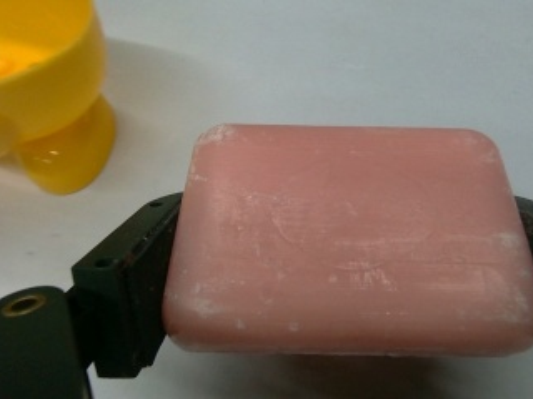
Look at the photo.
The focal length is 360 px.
Which vertical line of a 3x3 composition grid lies closer to the yellow oval dish at x=35, y=113: right or left? Left.
To centre the soap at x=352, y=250 in the frame, would a right or left pan of the camera help? Right.
Pulling the soap toward the side edge of the photo it's farthest from: right or left? Left.
